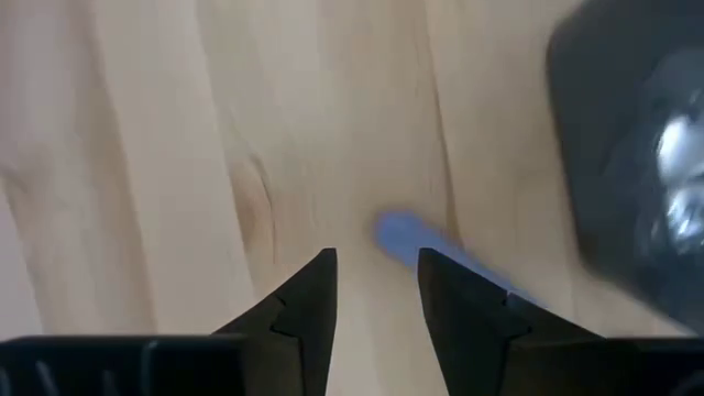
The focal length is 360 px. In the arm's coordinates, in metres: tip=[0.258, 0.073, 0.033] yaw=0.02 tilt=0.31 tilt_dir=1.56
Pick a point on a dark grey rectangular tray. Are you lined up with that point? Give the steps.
Dark grey rectangular tray: pixel (616, 143)
Spot straight below the gripper: (373, 239)
Offset right in the picture ≈ 0.099 m
Offset up in the picture ≈ 0.040 m
Picture right, in the arm's axes = (cos(yaw), sin(yaw)) = (cos(0.02), sin(0.02)) = (1.000, 0.020)
Picture up, in the arm's axes = (-sin(yaw), cos(yaw)) = (-0.020, 1.000)
Move = offset right * picture right + offset up * picture up = 0.099 * (1.000, 0.020) + 0.040 * (-0.020, 1.000) = (0.098, 0.042) m
Goal = tip + move = (0.258, 0.073) + (0.098, 0.042) = (0.356, 0.115) m
Distance to move = sqrt(0.098^2 + 0.042^2) = 0.107 m
Lined up (within 0.02 m)? 0.107 >= 0.02, so no
